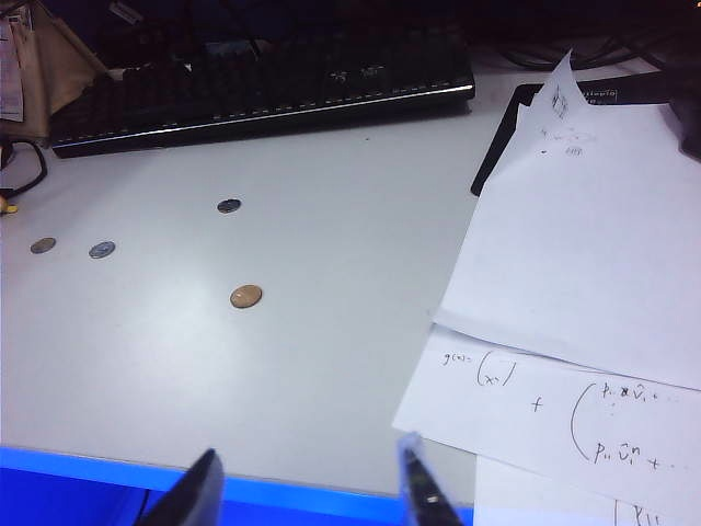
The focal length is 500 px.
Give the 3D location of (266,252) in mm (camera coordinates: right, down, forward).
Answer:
(-63, -6, 350)

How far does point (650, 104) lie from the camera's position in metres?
0.430

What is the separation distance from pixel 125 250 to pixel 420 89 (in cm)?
28.5

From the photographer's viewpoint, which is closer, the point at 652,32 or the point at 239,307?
the point at 239,307

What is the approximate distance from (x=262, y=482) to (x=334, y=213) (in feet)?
0.680

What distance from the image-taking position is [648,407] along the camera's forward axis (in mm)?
223

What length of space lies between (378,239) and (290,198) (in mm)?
96

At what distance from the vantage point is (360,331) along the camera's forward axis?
28.1 centimetres

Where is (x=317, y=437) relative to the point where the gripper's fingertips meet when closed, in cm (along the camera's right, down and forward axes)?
(-1.0, 4.6, 13.8)

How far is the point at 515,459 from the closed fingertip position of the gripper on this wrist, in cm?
14.8

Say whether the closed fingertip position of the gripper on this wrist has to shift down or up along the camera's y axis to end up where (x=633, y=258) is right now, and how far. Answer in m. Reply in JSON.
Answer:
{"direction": "up", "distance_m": 0.039}

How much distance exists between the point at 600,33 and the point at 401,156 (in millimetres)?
328

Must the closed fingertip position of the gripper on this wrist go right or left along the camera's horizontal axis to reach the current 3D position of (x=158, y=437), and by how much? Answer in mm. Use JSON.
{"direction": "left", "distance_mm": 89}

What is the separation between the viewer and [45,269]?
371 millimetres

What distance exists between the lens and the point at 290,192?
0.409 meters

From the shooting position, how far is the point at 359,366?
26.3 centimetres

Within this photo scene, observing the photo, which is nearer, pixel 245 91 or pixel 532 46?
pixel 245 91

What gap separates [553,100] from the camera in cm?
41.3

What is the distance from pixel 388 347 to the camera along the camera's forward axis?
0.269 m

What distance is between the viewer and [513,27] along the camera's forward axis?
0.585 metres

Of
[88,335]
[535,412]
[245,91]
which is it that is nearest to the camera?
[535,412]

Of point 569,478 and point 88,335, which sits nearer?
point 569,478

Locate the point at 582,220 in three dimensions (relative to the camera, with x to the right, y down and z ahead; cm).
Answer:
(14.7, -2.6, 32.7)

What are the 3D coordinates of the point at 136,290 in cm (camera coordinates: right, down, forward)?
(-14.8, 2.0, 33.7)

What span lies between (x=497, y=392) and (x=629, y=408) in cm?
5.7

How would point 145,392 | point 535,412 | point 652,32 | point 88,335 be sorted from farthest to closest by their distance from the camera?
point 652,32 > point 88,335 > point 145,392 > point 535,412

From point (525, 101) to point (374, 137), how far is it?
0.486 ft
